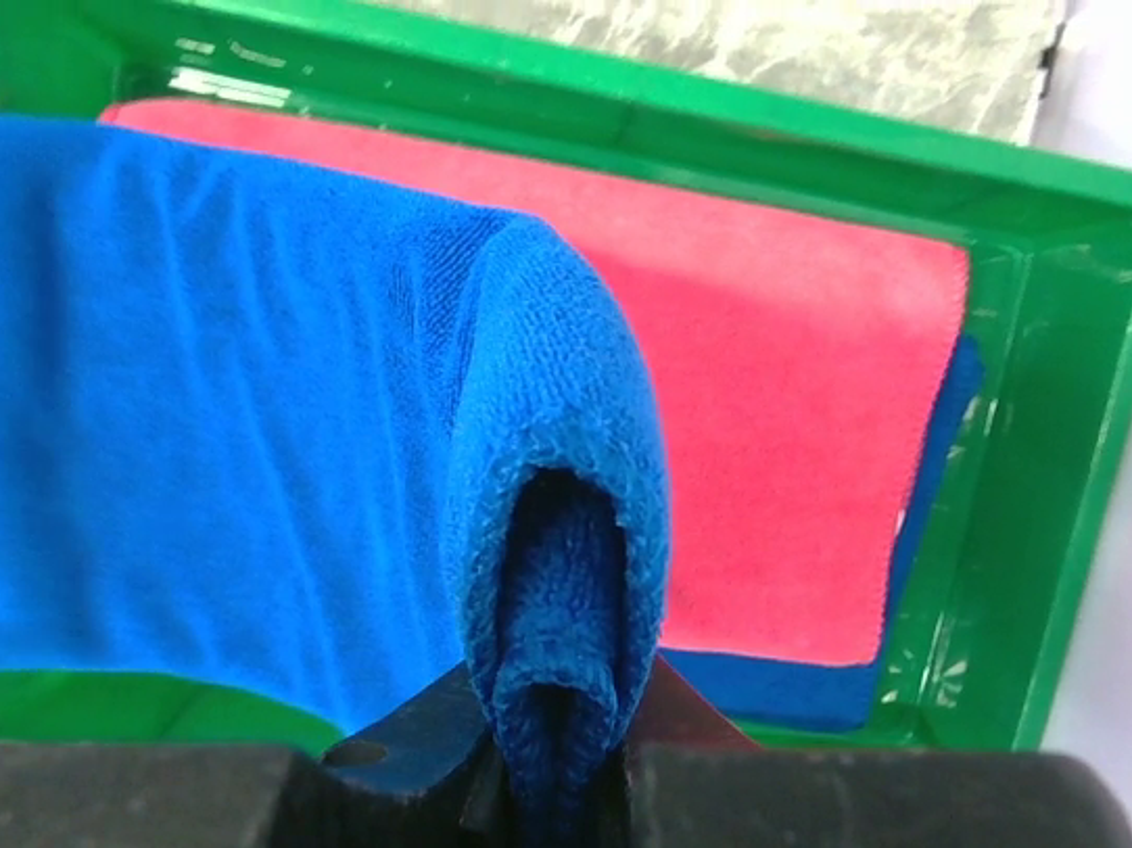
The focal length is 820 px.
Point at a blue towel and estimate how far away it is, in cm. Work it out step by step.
Pixel: (293, 433)
Edge pixels: (219, 681), (335, 174)
Size in pixels = sqrt((335 - 219)^2 + (681 - 174)^2) = 520 px
Physical size: about 12.9 cm
Depth = focal length * physical size / size in pixels = 820 * 12.9 / 520 = 20.3 cm
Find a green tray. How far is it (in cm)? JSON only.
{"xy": [1074, 241], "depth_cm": 29.3}
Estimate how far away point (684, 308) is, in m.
0.281
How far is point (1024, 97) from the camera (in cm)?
31.1
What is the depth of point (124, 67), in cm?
26.3
